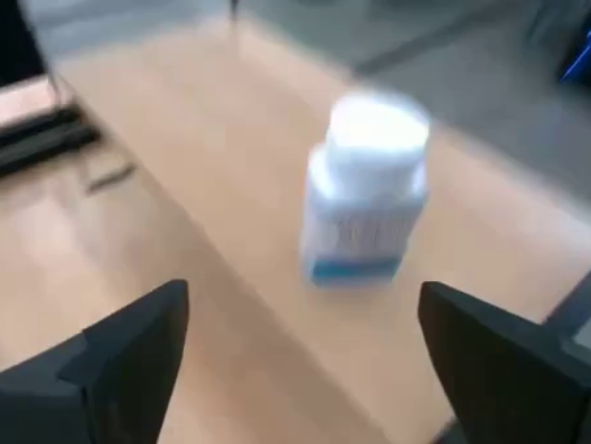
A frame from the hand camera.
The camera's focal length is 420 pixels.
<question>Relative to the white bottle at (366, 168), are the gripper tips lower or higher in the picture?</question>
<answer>Lower.</answer>
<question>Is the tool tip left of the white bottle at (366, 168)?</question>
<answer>Yes.</answer>
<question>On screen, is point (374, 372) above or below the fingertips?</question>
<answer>Below.</answer>
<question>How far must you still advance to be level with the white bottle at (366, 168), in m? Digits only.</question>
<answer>0.070</answer>
